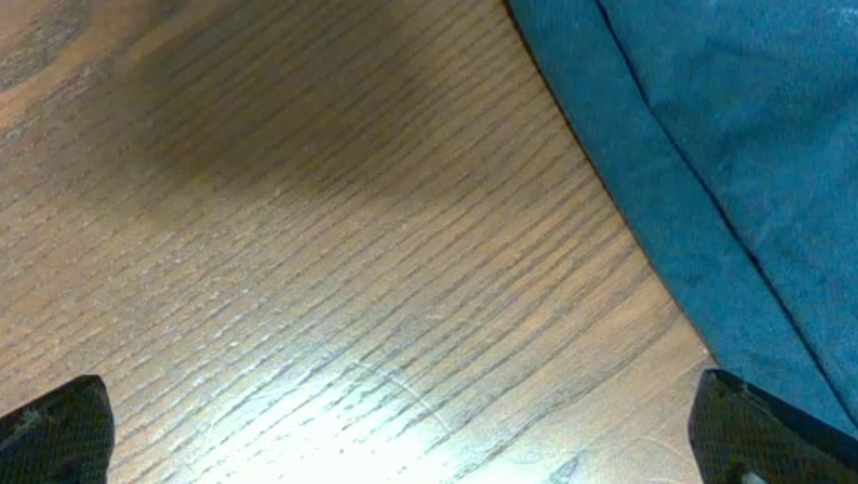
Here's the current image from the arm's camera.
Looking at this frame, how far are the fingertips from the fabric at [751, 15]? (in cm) approximately 16.9 cm
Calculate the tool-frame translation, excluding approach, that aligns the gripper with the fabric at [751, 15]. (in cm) 10.9 cm to the right; 5.0 cm up
